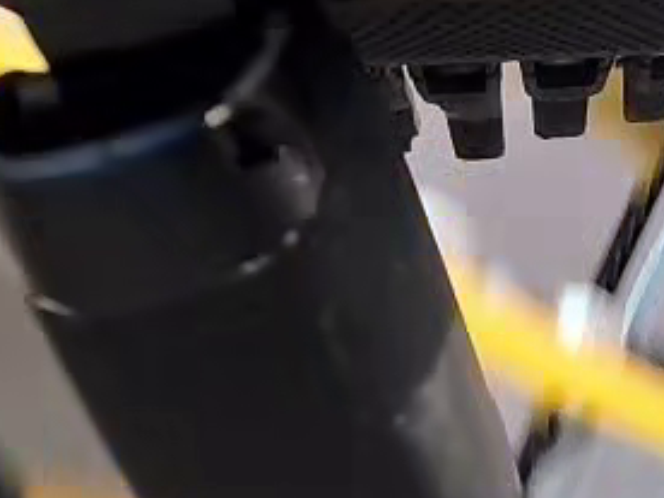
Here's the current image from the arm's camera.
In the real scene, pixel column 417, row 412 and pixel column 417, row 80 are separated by 6.5 cm, point to point.
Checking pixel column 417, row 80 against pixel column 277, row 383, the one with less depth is pixel column 277, row 383.
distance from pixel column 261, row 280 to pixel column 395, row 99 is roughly 5.6 cm
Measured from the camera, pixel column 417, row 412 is 7.0 cm away.
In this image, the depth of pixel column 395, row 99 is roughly 10.9 cm.
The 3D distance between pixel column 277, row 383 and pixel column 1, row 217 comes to 2.4 cm.
